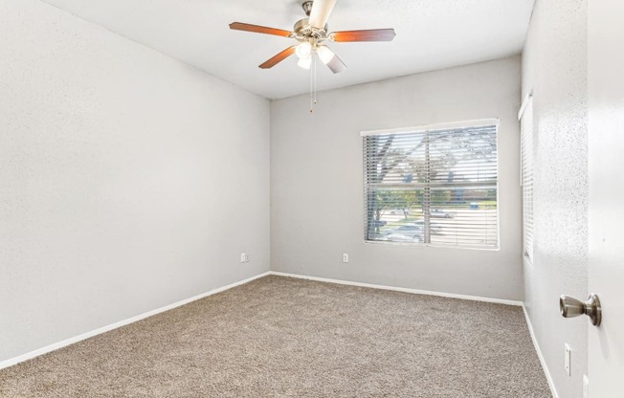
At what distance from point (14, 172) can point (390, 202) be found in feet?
12.1

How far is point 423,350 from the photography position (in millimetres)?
2611

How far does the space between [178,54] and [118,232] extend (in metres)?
1.92

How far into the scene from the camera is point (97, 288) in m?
2.95

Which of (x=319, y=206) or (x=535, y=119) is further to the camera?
(x=319, y=206)

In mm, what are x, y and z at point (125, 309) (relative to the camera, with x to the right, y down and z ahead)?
(-1748, 1038, 3188)

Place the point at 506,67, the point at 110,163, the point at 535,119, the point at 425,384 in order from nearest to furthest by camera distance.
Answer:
the point at 425,384
the point at 535,119
the point at 110,163
the point at 506,67

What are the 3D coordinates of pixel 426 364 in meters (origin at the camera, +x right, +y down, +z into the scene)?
(0.81, 1.17, 2.40)

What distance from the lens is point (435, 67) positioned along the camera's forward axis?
12.9 feet

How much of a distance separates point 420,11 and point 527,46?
1.10 m

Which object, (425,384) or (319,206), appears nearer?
(425,384)

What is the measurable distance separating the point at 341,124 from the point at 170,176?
2.29 metres

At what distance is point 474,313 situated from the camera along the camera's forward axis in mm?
3404

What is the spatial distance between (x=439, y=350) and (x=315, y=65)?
3123mm

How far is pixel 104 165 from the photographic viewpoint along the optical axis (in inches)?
118

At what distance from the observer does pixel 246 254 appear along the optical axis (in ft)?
15.5

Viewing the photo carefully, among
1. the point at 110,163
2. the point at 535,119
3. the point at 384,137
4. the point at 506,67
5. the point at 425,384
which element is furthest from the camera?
the point at 384,137

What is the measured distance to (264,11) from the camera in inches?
109

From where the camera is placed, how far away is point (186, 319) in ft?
10.8

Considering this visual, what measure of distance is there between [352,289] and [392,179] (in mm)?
1493

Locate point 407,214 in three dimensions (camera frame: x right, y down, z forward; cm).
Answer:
(120, 20, 427)

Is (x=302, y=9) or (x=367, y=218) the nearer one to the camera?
(x=302, y=9)

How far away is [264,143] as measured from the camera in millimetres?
5090
